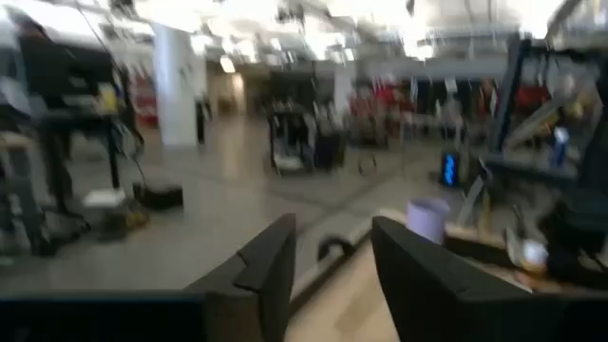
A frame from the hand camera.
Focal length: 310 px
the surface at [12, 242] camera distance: 220 cm
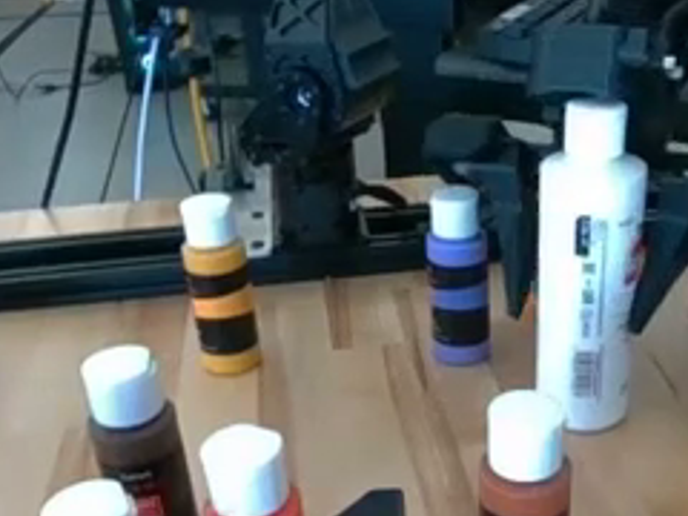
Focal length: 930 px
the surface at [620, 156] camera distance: 42 cm
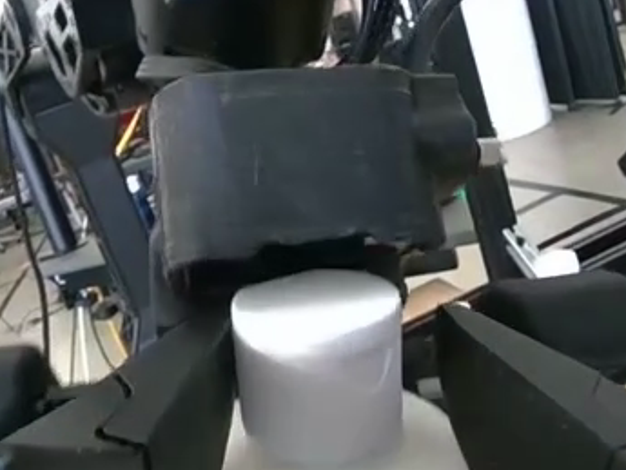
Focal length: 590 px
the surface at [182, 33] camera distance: 14 cm
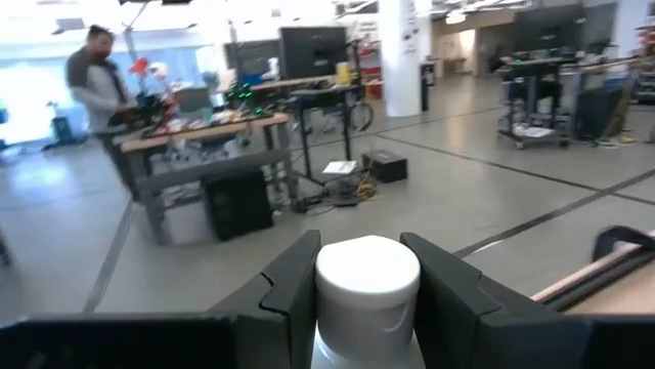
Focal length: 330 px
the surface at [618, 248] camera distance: 53 cm
